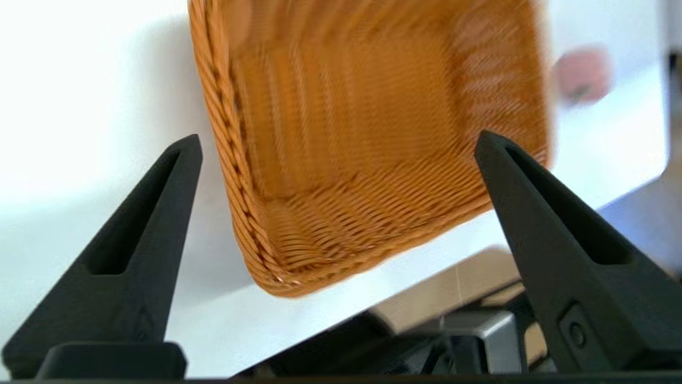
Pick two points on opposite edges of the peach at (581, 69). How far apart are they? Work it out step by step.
Actual size ≈ 7.3 cm
Opposite edges: (578, 47), (588, 104)
Apparent size = sqrt((588 - 578)^2 + (104 - 47)^2) = 58 px
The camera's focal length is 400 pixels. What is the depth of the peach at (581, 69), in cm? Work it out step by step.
Distance from the camera = focal length * actual size / apparent size = 400 * 7.3 / 58 = 50.3 cm
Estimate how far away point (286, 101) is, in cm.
31.7
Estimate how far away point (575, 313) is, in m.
0.080
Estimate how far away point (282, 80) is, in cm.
31.5
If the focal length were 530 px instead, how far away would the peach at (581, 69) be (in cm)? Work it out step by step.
Distance from the camera = focal length * actual size / apparent size = 530 * 7.3 / 58 = 66.7 cm
